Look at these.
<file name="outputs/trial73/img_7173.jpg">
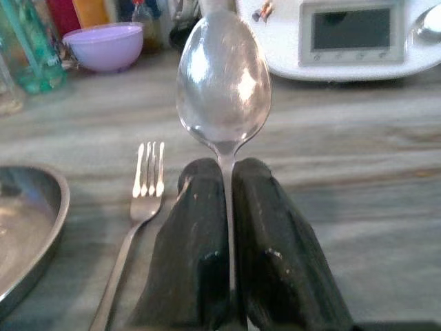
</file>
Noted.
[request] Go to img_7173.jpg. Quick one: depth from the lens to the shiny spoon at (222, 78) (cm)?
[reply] About 12.1 cm
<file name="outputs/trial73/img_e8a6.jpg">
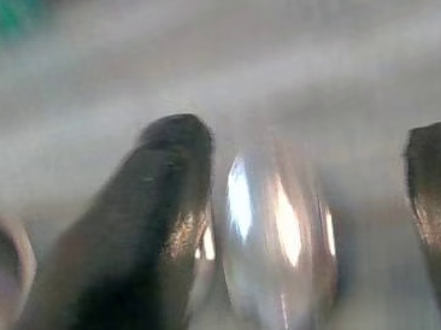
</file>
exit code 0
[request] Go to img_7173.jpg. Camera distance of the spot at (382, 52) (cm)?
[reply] About 33.0 cm
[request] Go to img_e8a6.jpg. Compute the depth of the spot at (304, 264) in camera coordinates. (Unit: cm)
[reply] About 15.8 cm
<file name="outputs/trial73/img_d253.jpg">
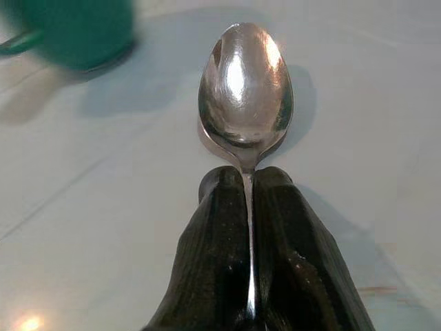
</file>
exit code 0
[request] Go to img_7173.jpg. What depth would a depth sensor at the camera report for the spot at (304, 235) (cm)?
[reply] About 6.4 cm
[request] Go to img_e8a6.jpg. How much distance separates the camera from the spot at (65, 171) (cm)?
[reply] About 26.2 cm
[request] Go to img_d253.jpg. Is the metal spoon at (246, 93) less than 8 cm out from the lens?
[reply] No
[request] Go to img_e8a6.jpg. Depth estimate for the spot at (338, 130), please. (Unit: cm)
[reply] About 20.8 cm
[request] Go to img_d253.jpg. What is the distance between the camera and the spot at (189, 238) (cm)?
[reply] About 6.6 cm
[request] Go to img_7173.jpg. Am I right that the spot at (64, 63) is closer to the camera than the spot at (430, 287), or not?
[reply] No
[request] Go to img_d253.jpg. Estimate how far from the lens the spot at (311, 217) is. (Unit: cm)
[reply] About 6.8 cm
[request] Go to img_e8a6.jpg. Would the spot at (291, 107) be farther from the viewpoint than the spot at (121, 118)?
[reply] No
